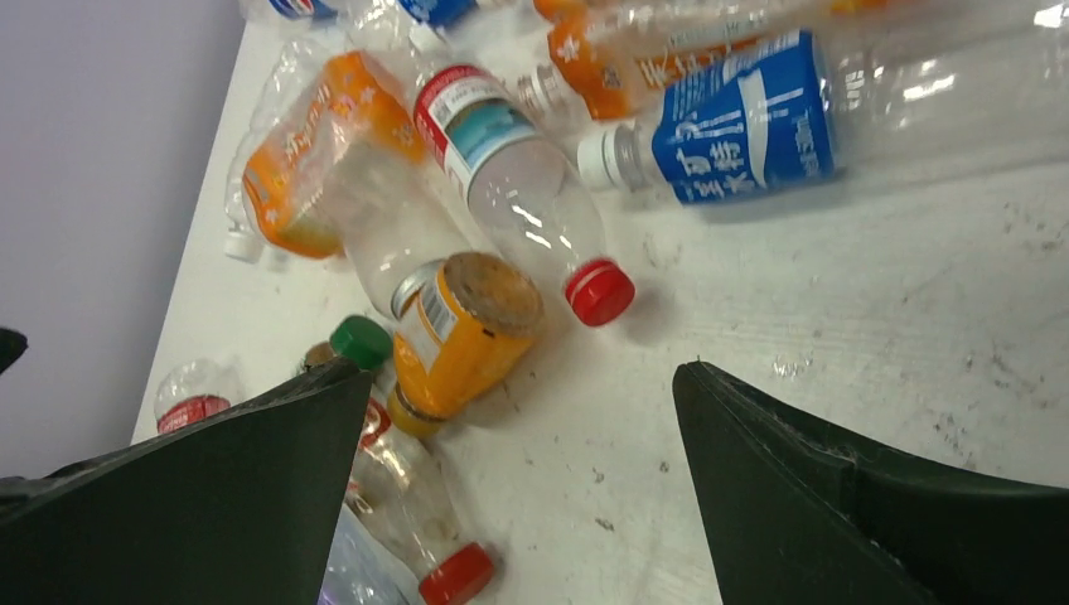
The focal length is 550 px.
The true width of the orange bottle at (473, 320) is 6.4 cm.
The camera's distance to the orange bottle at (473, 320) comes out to 26.5 cm.
